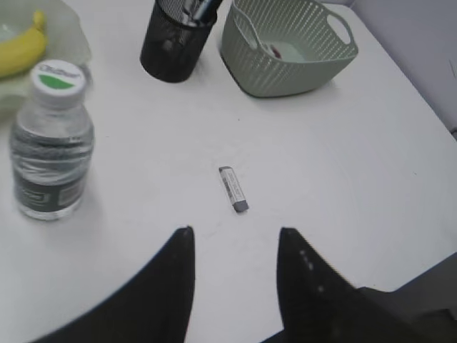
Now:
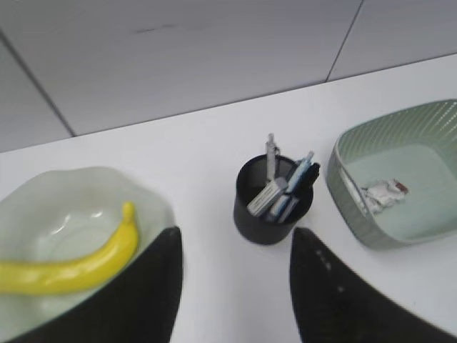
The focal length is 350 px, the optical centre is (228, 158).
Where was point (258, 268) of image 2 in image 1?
[164, 98]
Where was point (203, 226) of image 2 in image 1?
[111, 61]
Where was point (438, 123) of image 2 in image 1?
[299, 25]
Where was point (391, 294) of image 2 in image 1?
[268, 129]
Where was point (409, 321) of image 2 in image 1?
on the gripper
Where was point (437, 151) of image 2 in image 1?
[297, 51]
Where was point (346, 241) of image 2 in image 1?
[235, 93]
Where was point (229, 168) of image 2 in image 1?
[136, 27]
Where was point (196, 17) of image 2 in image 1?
out of view
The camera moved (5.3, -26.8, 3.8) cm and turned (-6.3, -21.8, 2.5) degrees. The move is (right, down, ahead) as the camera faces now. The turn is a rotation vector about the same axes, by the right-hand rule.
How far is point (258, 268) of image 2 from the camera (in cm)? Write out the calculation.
Match in image 1: (164, 98)
Lens distortion: small
Corrected for the turn = (164, 98) rotated by (6.3, 21.8, -2.5) degrees = (295, 57)
Parallax in y = 57 − 268 = -211 px
Pixels from centre = 57 − 158 = -101 px
Depth = (focal length × move down − pixels from centre × move ahead) / parallax = (350 × (-26.8) − (-101) × 3.8) / (-211) = (-9380 − (-383.8)) / (-211) = -8996.2 / (-211) = 42.6 cm
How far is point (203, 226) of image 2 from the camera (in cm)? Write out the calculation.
Match in image 1: (111, 61)
Lens distortion: small
Corrected for the turn = (111, 61) rotated by (6.3, 21.8, -2.5) degrees = (242, 26)
Parallax in y = 26 − 226 = -200 px
Pixels from centre = 26 − 158 = -132 px
Depth = (focal length × move down − pixels from centre × move ahead) / parallax = (350 × (-26.8) − (-132) × 3.8) / (-200) = (-9380 − (-501.6)) / (-200) = -8878.4 / (-200) = 44.4 cm
